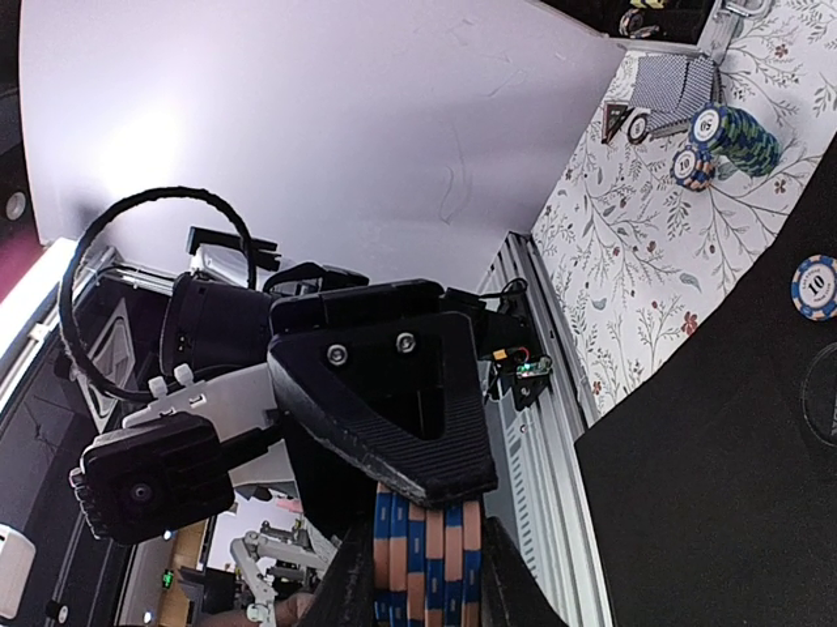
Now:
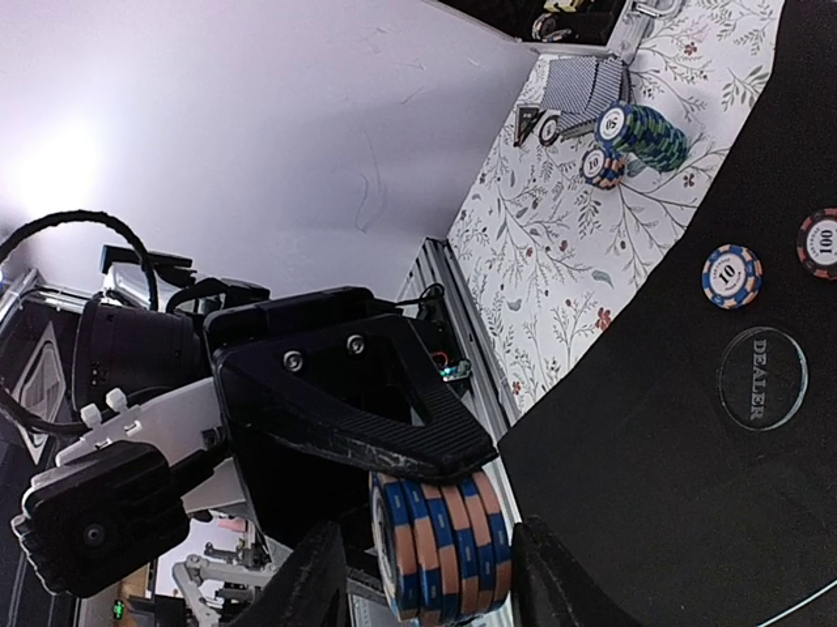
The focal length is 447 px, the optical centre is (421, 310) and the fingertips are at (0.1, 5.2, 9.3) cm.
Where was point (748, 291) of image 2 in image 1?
[836, 305]
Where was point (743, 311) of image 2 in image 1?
[830, 324]
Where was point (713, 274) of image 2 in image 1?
[802, 284]
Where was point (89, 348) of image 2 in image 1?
[178, 318]
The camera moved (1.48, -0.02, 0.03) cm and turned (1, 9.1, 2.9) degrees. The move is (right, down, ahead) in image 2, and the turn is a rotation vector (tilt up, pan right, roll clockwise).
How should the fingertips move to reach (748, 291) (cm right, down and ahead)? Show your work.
Match in image 1: (836, 305)
Lens distortion: too large to triangulate
Depth ≈ 22.0 cm
Right of the camera ≈ 19.8 cm
Down from the camera ≈ -1.1 cm
From the fingertips = (right, down, depth) − fingertips = (19.8, -1.1, 22.0) − (0.1, 5.2, 9.3) = (19.7, -6.3, 12.7) cm
Between the fingers? no
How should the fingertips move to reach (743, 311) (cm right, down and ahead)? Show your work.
Match in image 1: (830, 324)
Lens distortion: too large to triangulate
Depth ≈ 22.7 cm
Right of the camera ≈ 19.9 cm
Down from the camera ≈ 0.1 cm
From the fingertips = (right, down, depth) − fingertips = (19.9, 0.1, 22.7) − (0.1, 5.2, 9.3) = (19.8, -5.1, 13.4) cm
Between the fingers? no
